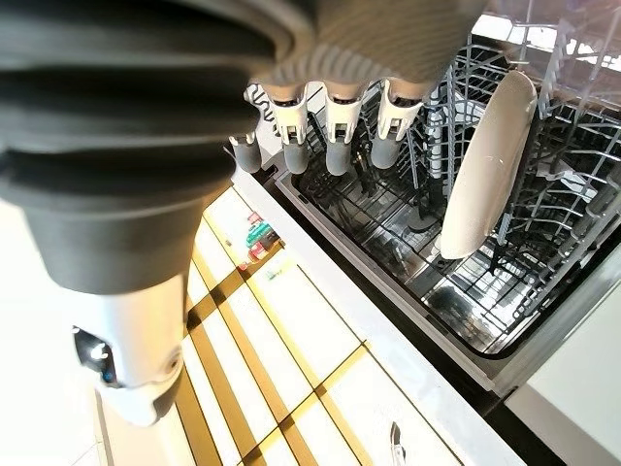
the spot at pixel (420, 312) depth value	45 centimeters
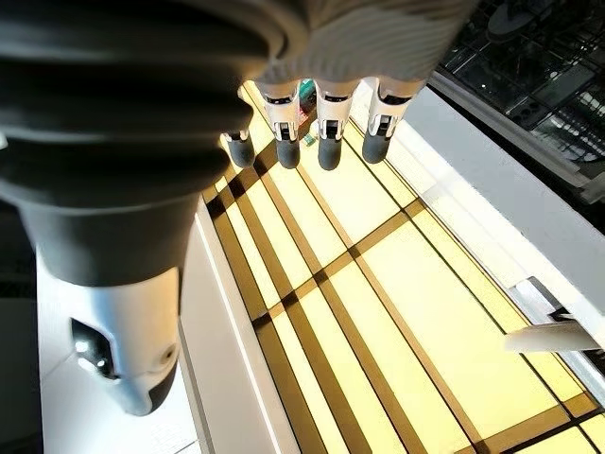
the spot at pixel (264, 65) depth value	6 centimeters
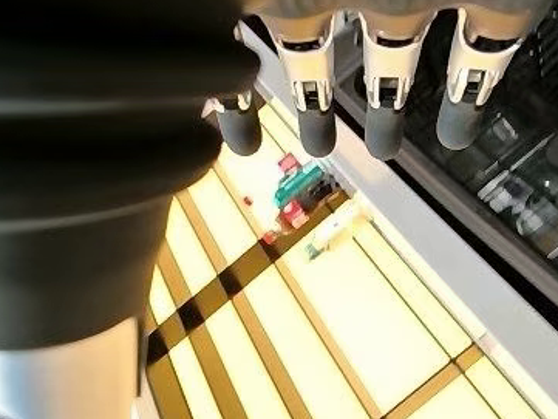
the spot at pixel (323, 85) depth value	16 centimeters
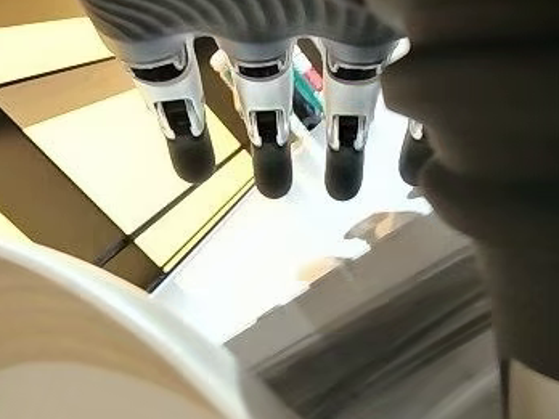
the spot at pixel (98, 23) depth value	10 centimeters
